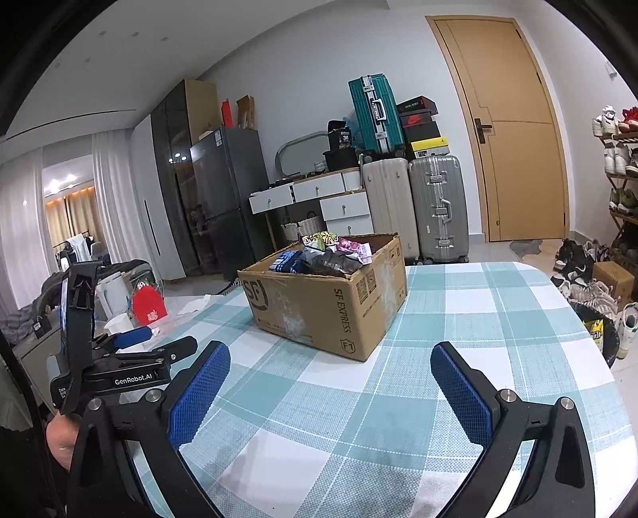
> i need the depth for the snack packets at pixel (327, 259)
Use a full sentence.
The z-distance from the camera to the snack packets at pixel (327, 259) is 28.8 centimeters.
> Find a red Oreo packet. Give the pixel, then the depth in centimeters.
I can't tell, because I don't see any red Oreo packet.
